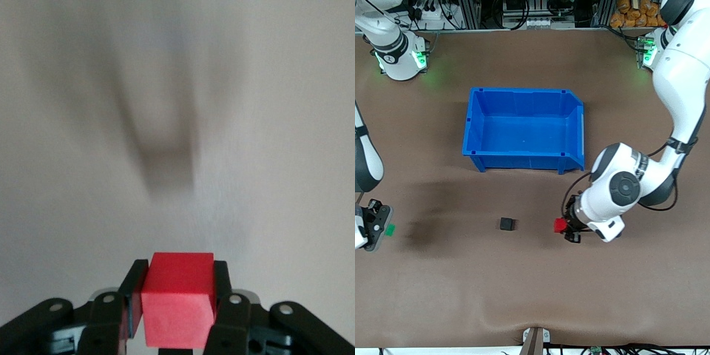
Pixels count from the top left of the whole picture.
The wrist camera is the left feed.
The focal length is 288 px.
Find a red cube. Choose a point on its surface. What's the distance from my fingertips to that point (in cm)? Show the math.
Where the fingertips would meet: pixel (180, 289), depth ≈ 16.4 cm
Red cube: pixel (178, 297), depth ≈ 12.3 cm
Forward = object depth − fingertip depth = 12.3 − 16.4 = -4.1 cm
Right of the fingertips ≈ 0.2 cm
Down from the fingertips ≈ -1.2 cm
Distance = √(forward² + right² + down²) = √((-4.1)² + 0.2² + (-1.2)²) = 4.3 cm
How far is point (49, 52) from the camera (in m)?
0.17
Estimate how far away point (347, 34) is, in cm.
17.3
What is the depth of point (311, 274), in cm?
25.9
